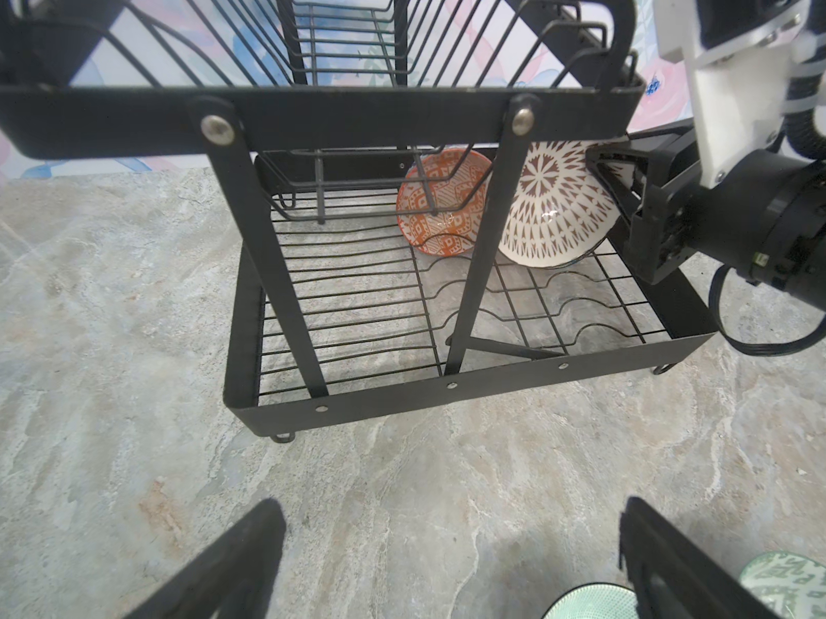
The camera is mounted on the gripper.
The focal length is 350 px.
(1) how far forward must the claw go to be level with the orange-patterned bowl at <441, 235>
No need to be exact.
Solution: 34 cm
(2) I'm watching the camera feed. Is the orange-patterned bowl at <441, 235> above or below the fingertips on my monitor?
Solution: above
